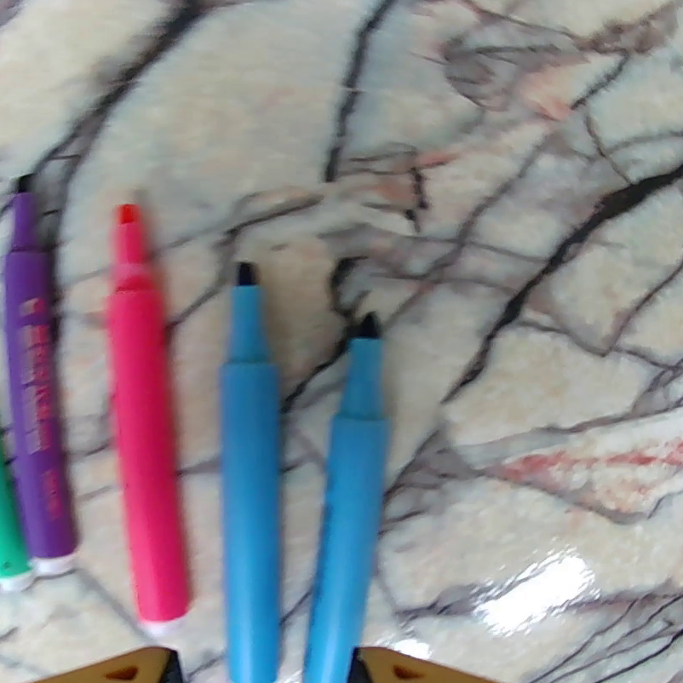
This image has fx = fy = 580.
Suppose the purple pen at pixel (38, 407) leans over sideways onto the pink pen at pixel (144, 432). Which side of the purple pen at pixel (38, 407) should be propped, right or left, camera's view?
(A) left
(B) right
Answer:
(B) right
Would you be wrong to say the purple pen at pixel (38, 407) is in neither the centre nor the left of the picture?
(A) yes
(B) no
Answer:
(A) yes
